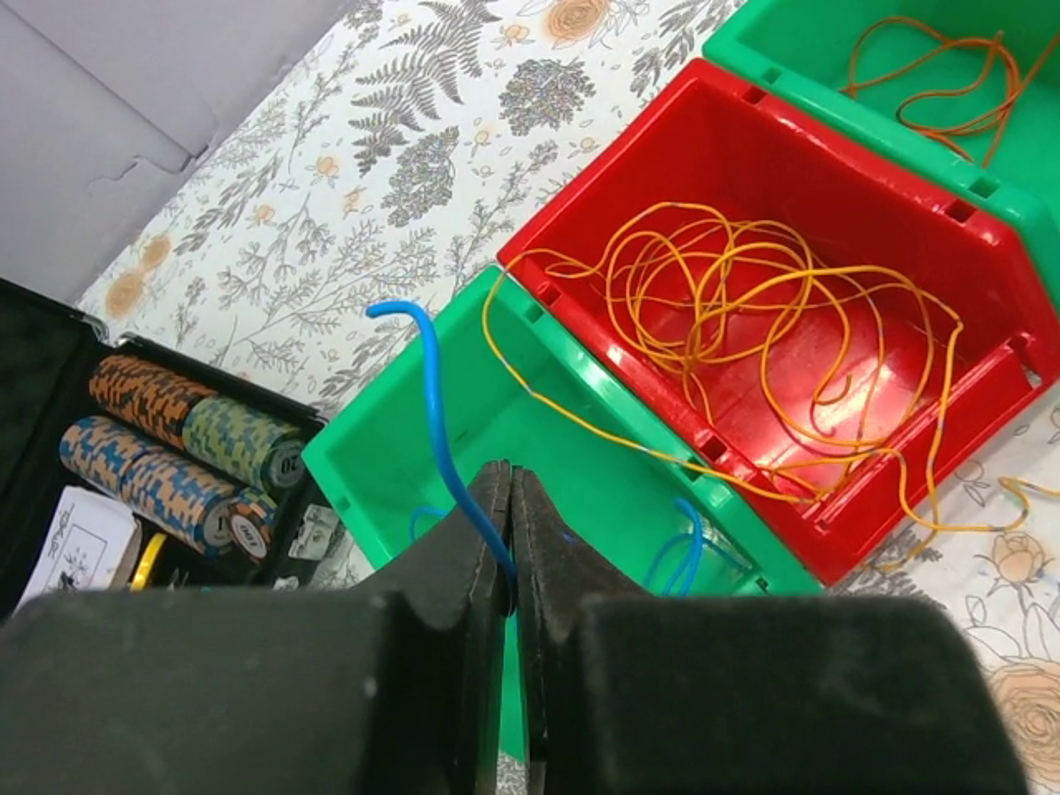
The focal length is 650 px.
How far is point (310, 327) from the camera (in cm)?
41.4
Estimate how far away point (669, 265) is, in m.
0.326
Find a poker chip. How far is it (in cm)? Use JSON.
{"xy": [229, 434], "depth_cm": 34.8}
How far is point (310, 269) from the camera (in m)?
0.429
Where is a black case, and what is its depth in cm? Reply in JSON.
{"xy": [53, 346], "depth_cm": 41.7}
